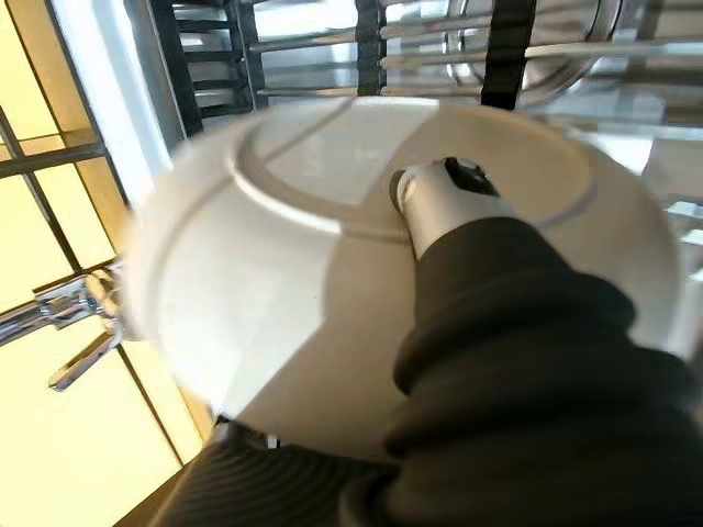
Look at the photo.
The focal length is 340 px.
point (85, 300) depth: 29.4 cm
